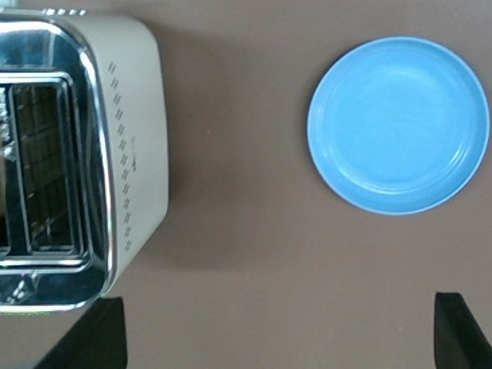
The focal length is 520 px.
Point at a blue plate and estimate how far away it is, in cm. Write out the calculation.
Location: (398, 123)
Edges: (308, 125), (488, 125)
Span in pixels = 488 − 308 = 180 px
Real span ≈ 19.9 cm
Depth = focal length × real span / span in pixels = 520 × 19.9 / 180 = 57.5 cm
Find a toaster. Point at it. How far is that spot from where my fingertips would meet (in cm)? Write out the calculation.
Where the fingertips would meet: pixel (284, 306), depth ≈ 16.4 cm
Toaster: pixel (72, 77), depth ≈ 40.0 cm
Ahead = object depth − fingertip depth = 40.0 − 16.4 = 23.6 cm
Right of the fingertips ≈ -17.8 cm
Down from the fingertips ≈ -8.7 cm
Total distance = √(ahead² + right² + down²) = √(23.6² + (-17.8)² + (-8.7)²) = 30.8 cm
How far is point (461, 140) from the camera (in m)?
0.585
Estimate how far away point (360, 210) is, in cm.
61.0
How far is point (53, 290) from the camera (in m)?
0.431
